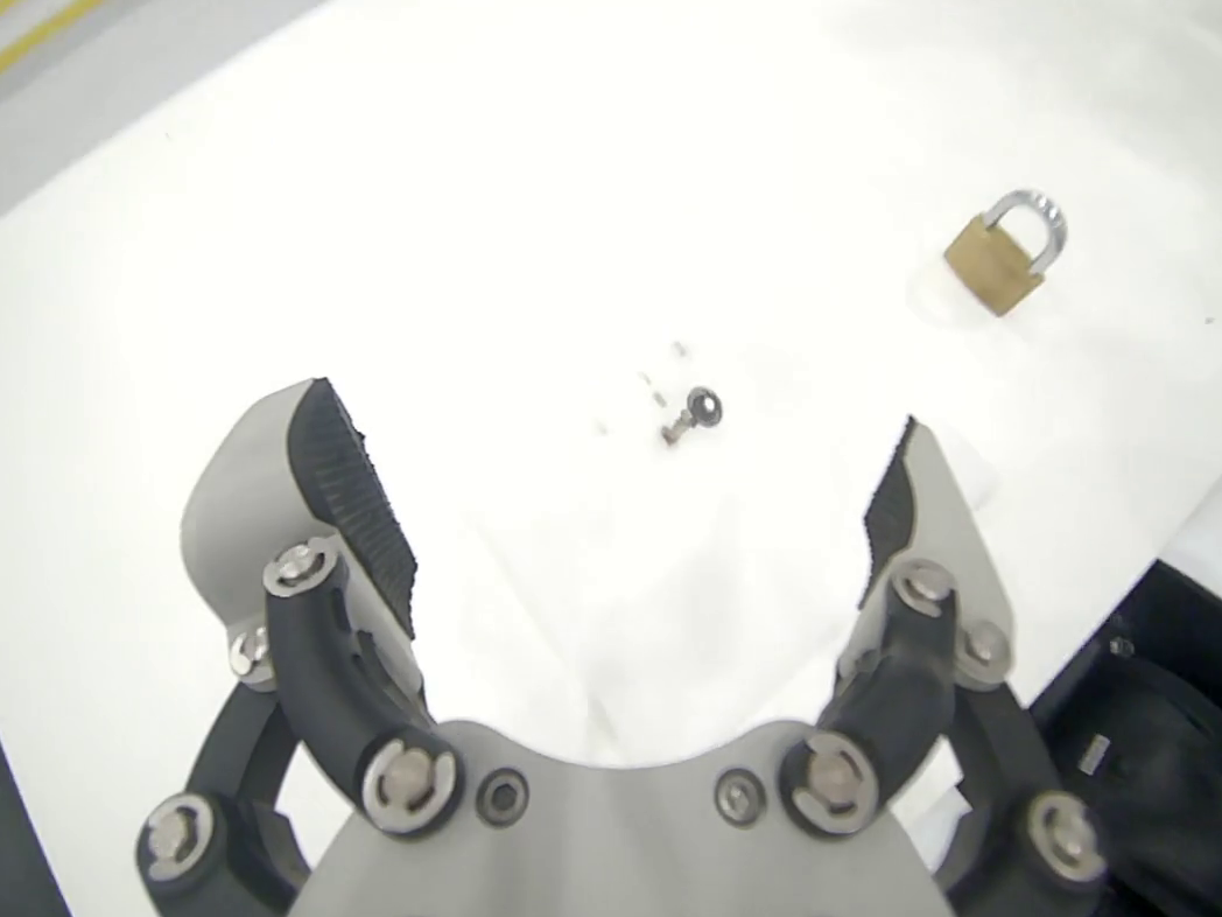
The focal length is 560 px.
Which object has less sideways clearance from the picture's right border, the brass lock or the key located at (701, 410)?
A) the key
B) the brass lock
B

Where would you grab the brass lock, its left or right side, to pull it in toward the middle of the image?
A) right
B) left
B

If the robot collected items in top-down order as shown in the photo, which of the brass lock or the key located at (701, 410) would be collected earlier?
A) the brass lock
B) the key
A

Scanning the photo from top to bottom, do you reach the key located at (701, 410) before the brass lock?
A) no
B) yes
A

